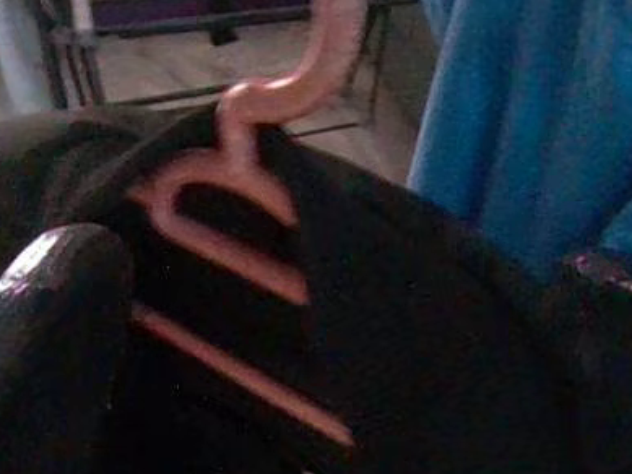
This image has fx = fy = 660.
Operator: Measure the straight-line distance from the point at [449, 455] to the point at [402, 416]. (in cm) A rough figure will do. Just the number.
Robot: 1
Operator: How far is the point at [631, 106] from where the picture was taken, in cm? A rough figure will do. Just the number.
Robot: 25
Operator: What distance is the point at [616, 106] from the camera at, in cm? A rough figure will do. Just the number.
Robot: 26
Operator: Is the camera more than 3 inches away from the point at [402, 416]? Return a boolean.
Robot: true
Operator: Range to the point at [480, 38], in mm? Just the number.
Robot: 297
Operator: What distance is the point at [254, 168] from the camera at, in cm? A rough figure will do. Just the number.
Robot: 12
